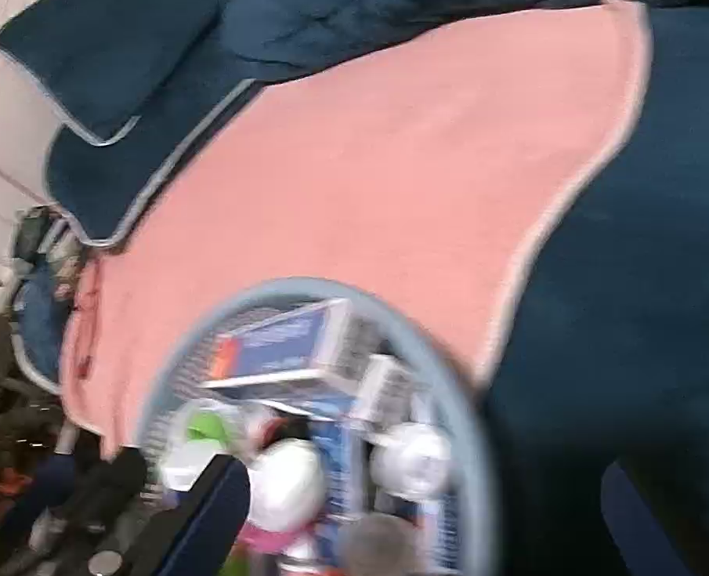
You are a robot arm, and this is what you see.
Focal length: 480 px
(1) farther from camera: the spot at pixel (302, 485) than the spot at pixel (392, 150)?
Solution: No
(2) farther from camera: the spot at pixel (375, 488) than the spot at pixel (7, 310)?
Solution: No
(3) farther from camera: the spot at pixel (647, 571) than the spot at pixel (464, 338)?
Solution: No
